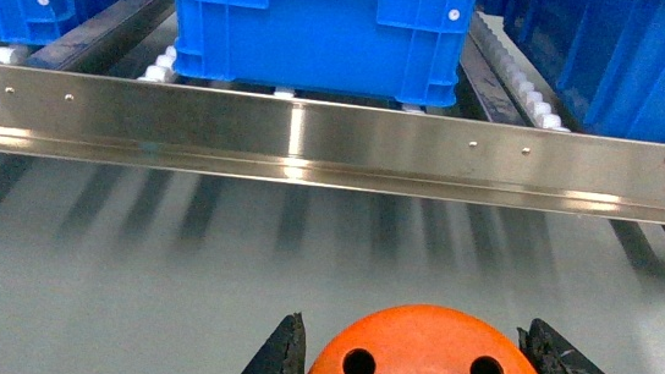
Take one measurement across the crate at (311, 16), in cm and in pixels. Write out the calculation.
Physical size ≈ 30.0 cm
Edges: (179, 16), (470, 16)
Size in the image = 470 − 179 = 291 px
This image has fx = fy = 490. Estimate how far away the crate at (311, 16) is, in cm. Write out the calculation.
Depth = focal length × physical size / size in the image = 490 × 30.0 / 291 = 50.5 cm
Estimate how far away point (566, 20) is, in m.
0.640
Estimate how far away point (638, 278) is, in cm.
92.3
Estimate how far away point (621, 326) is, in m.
0.828
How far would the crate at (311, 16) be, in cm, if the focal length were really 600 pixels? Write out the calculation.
Depth = focal length × physical size / size in the image = 600 × 30.0 / 291 = 61.9 cm
